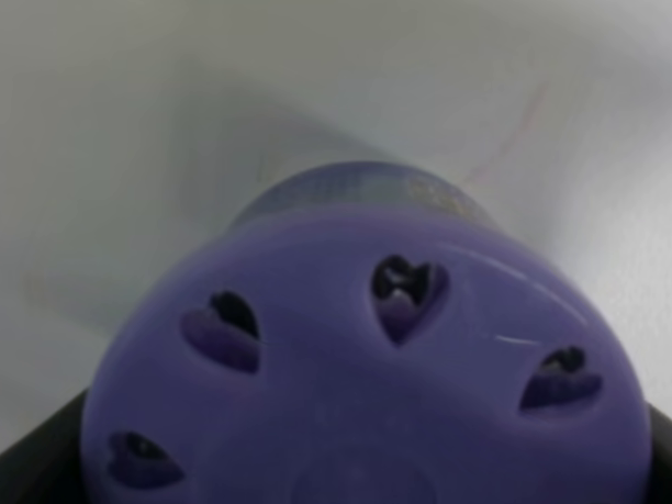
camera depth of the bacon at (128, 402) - bacon not found
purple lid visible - yes
